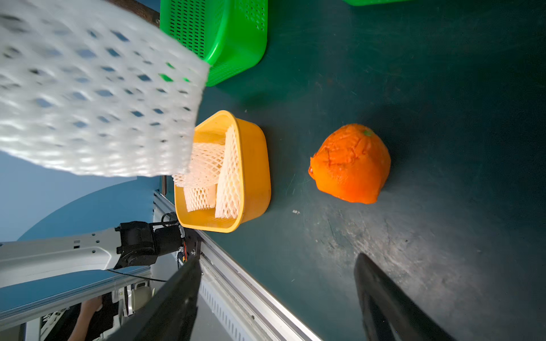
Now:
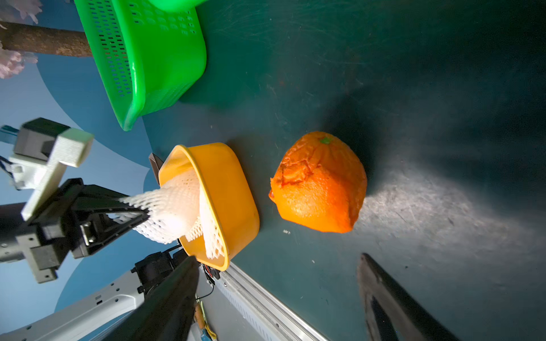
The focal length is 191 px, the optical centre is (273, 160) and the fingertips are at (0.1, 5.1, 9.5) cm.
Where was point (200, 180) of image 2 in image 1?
[239, 142]
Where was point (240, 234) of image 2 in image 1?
[255, 203]
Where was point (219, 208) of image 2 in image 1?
[246, 172]
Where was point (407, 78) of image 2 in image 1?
[435, 90]
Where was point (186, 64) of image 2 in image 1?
[245, 53]
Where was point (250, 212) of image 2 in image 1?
[266, 187]
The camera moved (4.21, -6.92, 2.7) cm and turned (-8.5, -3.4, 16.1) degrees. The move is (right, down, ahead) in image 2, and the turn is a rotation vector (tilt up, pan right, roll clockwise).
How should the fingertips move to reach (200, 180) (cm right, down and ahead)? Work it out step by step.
Match in image 1: (239, 142)
Lens distortion: small
Corrected for the turn = (239, 142) rotated by (8.5, 3.4, -16.1) degrees = (242, 122)
Shift in y = 122 - 180 = -58 px
Pixels from centre = 122 - 160 = -38 px
Depth = (focal length * move down - pixels from centre * move ahead) / shift = (191 * (-6.92) - (-38) * 2.7) / (-58) = (-1321.72 - (-102.6)) / (-58) = -1219.12 / (-58) = 21.0 cm
Right of the camera = (x - centre x) * depth / focal length = (200 - 273) * 21.0 / 191 = -8.0 cm
Down from the camera = (y - centre y) * depth / focal length = (180 - 160) * 21.0 / 191 = 2.2 cm
Offset = (right, down, depth) - fingertips = (-8.0, 2.2, 21.0) - (0.1, 5.1, 9.5) = (-8.1, -2.9, 11.5) cm
Between the fingers? no
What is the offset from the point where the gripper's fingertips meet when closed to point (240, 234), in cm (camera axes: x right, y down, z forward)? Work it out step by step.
Match in image 1: (255, 203)
Lens distortion: small
Corrected for the turn = (255, 203) rotated by (8.5, 3.4, -16.1) degrees = (275, 176)
Shift in y = 176 - 234 = -58 px
Pixels from centre = 176 - 160 = 16 px
Depth = (focal length * move down - pixels from centre * move ahead) / shift = (191 * (-6.92) - 16 * 2.7) / (-58) = (-1321.72 - 43.2) / (-58) = -1364.92 / (-58) = 23.5 cm
Right of the camera ≈ -4.0 cm
Down from the camera ≈ 8.5 cm
Offset = (right, down, depth) - fingertips = (-4.0, 8.5, 23.5) - (0.1, 5.1, 9.5) = (-4.1, 3.4, 14.0) cm
Between the fingers? no
